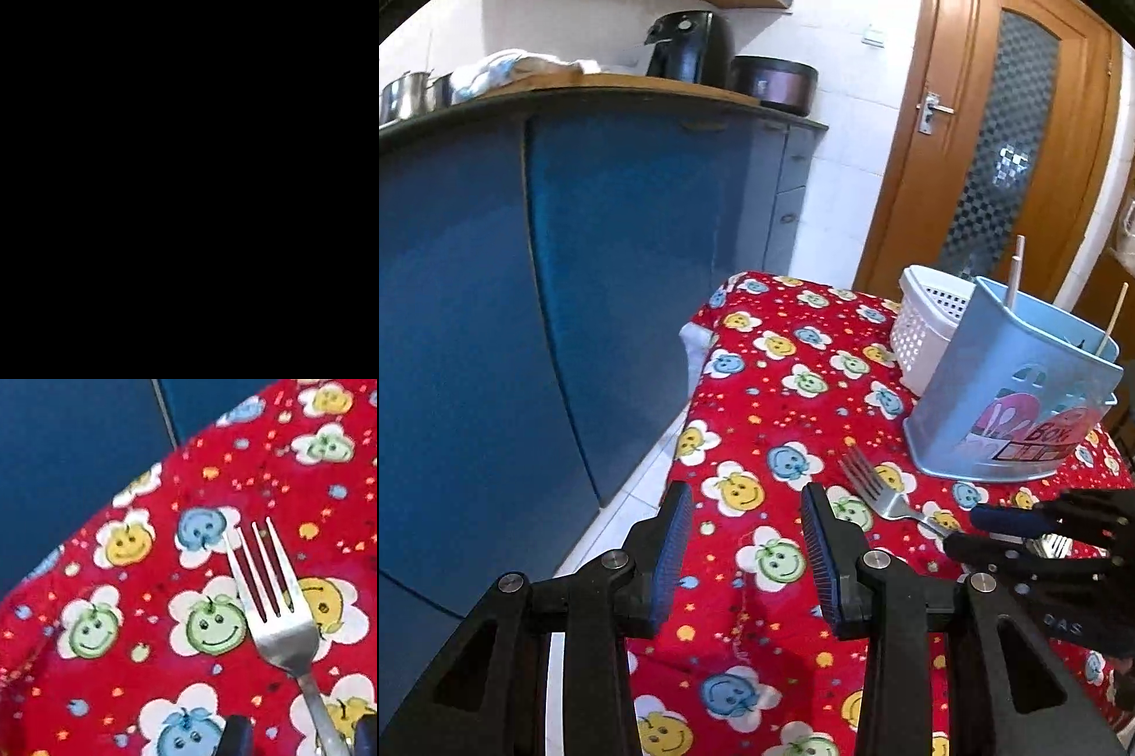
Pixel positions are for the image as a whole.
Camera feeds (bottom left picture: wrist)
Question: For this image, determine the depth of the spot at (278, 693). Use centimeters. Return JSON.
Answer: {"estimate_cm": 15.6}

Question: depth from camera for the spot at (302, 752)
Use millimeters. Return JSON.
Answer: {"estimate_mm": 139}

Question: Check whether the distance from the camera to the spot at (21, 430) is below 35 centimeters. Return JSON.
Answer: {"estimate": false}

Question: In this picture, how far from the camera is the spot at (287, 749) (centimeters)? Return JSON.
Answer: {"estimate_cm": 14.2}

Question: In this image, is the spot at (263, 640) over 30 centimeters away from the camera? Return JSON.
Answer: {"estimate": false}

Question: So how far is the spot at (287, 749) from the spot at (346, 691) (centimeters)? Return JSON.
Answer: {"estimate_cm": 3.1}

